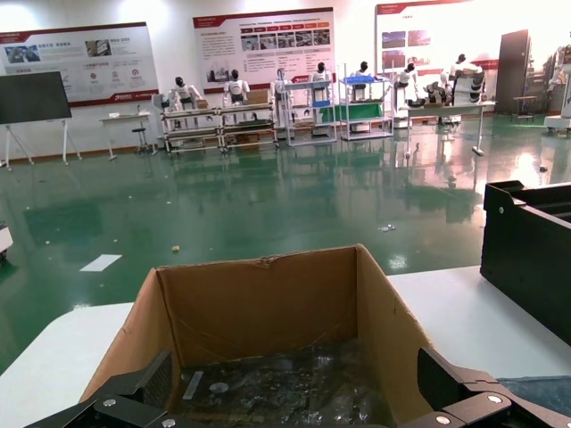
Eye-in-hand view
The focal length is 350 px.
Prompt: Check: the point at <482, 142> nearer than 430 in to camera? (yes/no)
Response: Yes

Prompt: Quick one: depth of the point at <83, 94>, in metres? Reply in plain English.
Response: The point at <83, 94> is at a depth of 6.440 m.

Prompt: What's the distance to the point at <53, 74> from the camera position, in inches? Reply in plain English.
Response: The point at <53, 74> sits 234.5 in from the camera.

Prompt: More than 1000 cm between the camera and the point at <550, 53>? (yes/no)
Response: No

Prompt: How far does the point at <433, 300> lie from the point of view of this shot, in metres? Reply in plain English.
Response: The point at <433, 300> appears at a camera distance of 0.547 m.

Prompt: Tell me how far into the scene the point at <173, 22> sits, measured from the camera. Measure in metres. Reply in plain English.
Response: Along the camera's viewing axis, the point at <173, 22> is 6.419 m out.

